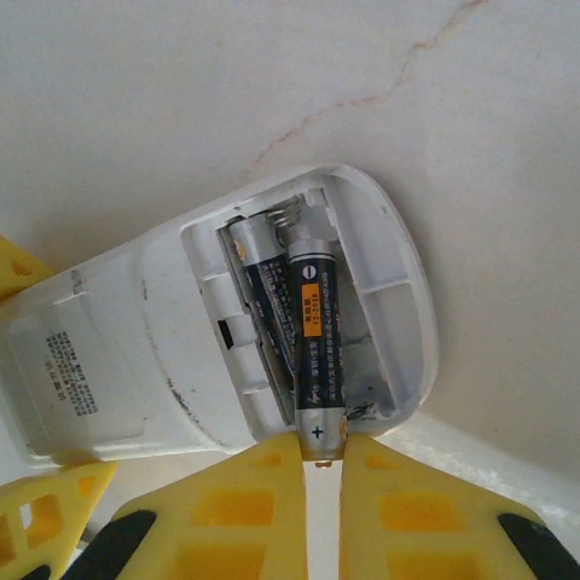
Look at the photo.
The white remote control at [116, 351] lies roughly 6.2 centimetres from the fingertips.
